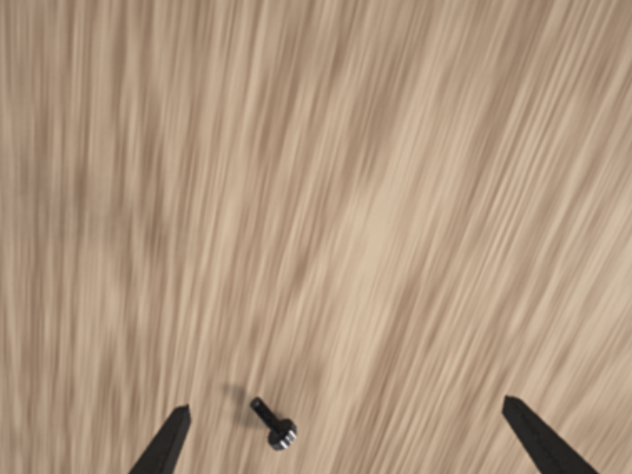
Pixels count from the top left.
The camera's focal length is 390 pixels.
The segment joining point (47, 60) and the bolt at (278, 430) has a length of seventeen centimetres.
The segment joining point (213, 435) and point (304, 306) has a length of eight centimetres.
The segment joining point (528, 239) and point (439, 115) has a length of six centimetres.
